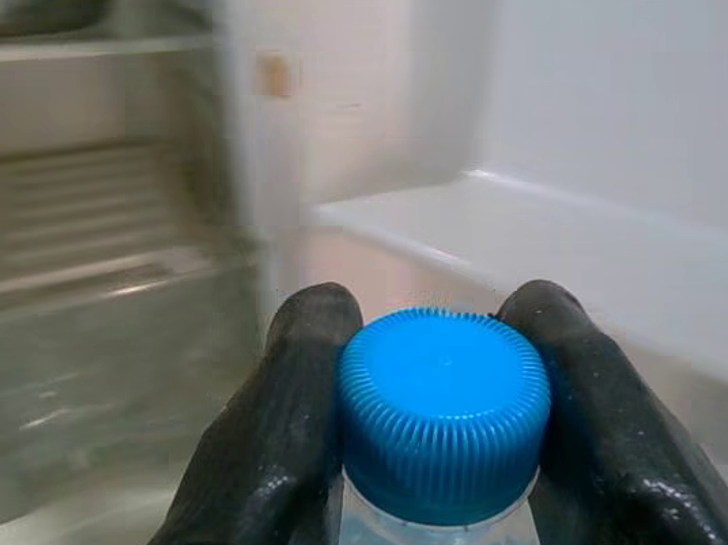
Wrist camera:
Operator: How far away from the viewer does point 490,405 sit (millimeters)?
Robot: Its depth is about 68 mm.
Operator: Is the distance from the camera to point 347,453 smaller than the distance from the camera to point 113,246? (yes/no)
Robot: yes
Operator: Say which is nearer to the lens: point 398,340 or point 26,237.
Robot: Point 398,340 is nearer.
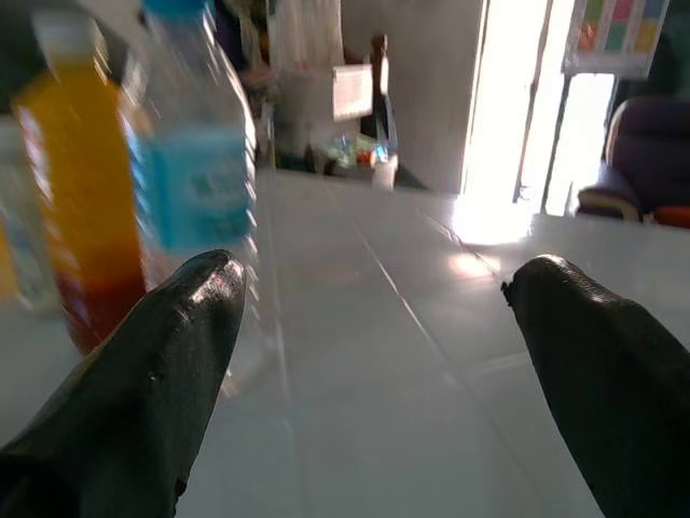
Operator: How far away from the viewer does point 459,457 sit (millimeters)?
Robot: Its depth is about 206 mm.
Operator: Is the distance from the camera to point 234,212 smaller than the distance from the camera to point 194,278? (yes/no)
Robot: no
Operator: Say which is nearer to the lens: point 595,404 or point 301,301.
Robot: Point 595,404 is nearer.
